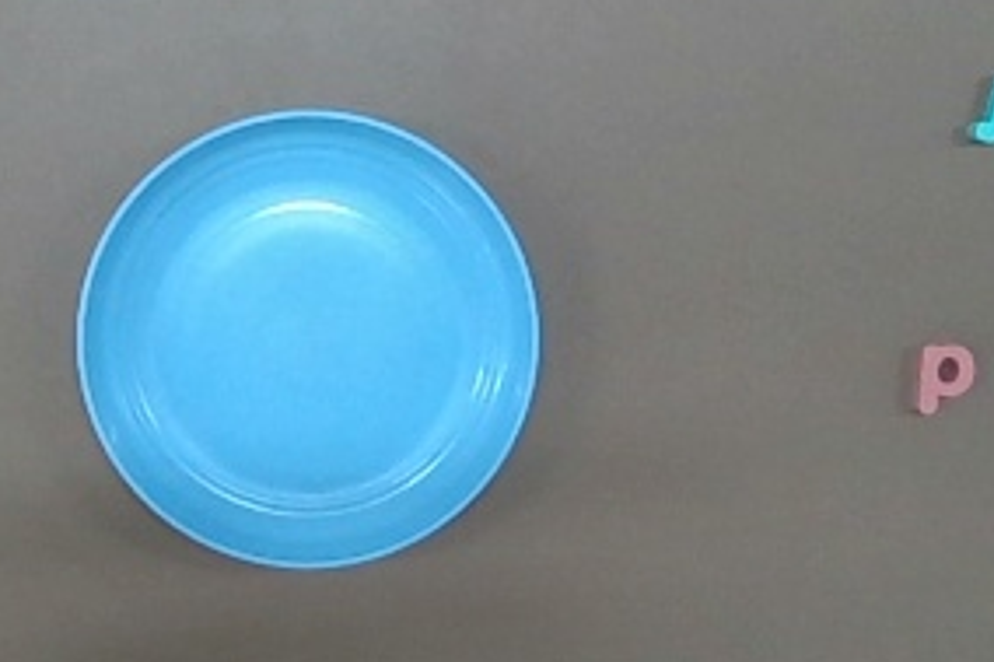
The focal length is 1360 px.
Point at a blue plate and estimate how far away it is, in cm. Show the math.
Position in the image: (309, 338)
Edges: (75, 341), (540, 341)
Apparent size = 540 − 75 = 465 px
Real size ≈ 19.9 cm
Depth = focal length × real size ÷ apparent size = 1360 × 19.9 ÷ 465 = 58.2 cm
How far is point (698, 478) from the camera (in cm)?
61.8
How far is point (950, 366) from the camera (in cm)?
61.5
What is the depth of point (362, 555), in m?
0.592
